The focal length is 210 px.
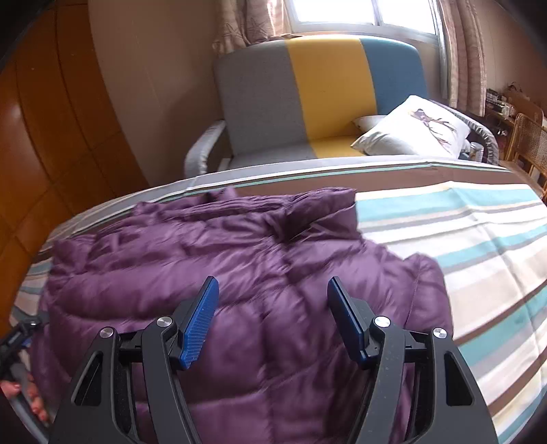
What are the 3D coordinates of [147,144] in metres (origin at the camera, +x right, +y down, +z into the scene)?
(-0.944, -0.627, 1.295)

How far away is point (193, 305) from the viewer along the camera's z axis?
0.089 m

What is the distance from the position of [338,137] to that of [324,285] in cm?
92.3

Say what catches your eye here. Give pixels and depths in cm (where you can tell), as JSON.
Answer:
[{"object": "rattan chair", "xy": [527, 147]}, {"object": "white pillow", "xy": [414, 130], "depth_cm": 50.1}, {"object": "striped bed", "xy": [462, 232]}]

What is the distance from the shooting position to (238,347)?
0.104 meters

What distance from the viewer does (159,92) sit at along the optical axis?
40.57 inches

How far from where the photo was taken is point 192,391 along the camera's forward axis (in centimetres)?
8.8

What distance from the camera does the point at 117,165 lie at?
116.7 cm

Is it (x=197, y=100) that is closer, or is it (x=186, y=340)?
(x=186, y=340)

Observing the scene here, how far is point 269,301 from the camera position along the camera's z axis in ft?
0.413

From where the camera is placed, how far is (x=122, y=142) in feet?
3.956

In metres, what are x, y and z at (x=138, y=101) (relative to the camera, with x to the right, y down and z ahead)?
(-0.940, -0.882, 1.056)

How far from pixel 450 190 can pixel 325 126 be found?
0.771 metres

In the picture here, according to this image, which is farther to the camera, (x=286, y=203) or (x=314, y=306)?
(x=286, y=203)

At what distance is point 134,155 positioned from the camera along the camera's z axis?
134.9cm

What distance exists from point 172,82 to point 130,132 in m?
0.536

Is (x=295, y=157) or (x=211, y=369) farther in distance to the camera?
(x=295, y=157)

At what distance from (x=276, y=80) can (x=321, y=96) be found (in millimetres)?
218
